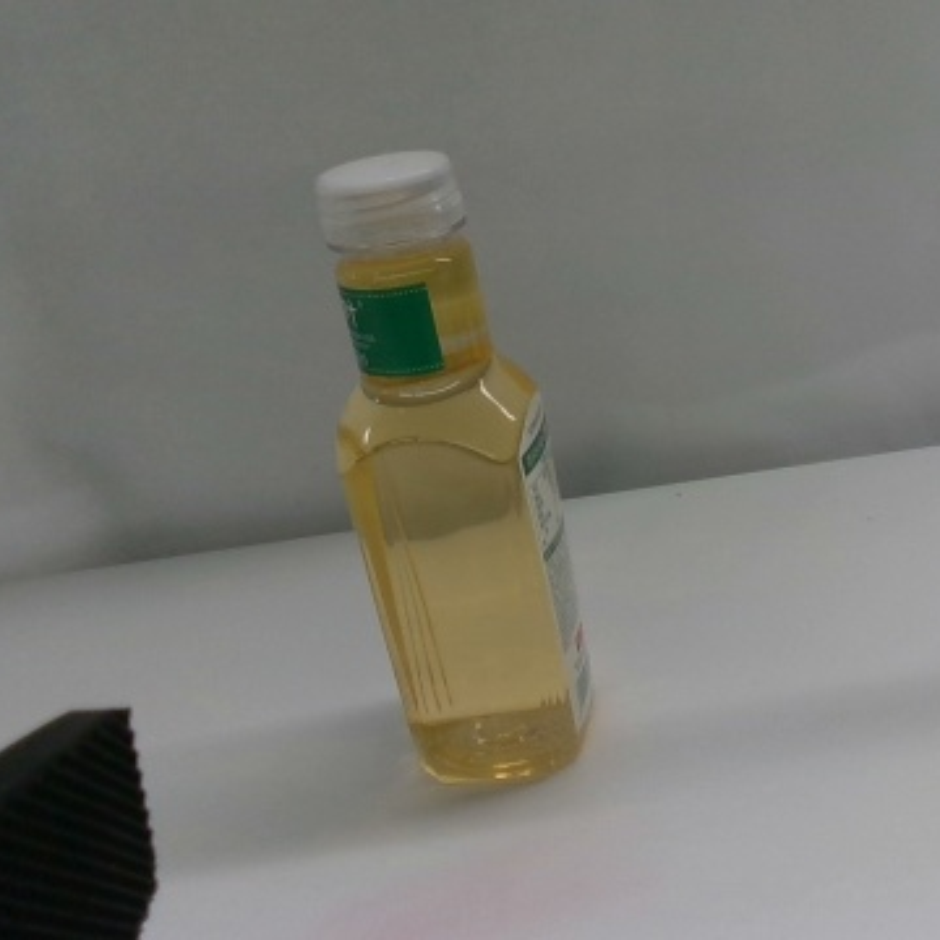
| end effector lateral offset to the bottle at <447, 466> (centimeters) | 4.8 to the left |
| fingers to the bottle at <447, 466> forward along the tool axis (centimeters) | 21.3 |
